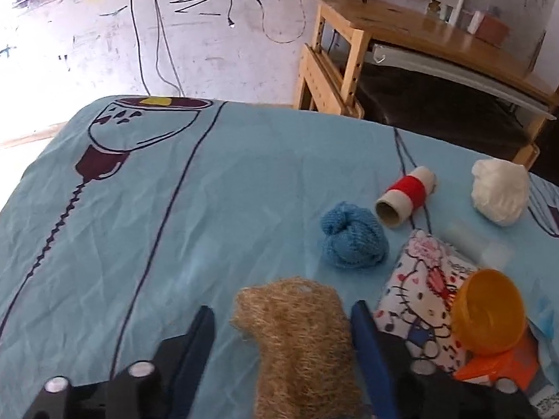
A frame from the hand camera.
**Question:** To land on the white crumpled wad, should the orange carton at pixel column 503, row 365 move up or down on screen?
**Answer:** Up

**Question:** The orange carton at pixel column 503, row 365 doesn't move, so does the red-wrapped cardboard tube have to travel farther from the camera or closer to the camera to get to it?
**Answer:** Closer

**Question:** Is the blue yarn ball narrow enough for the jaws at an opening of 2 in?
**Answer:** Yes

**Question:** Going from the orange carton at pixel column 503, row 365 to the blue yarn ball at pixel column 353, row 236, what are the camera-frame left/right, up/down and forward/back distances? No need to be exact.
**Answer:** Left by 2 in, up by 2 in, forward by 2 in

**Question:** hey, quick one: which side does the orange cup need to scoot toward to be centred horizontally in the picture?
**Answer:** Left

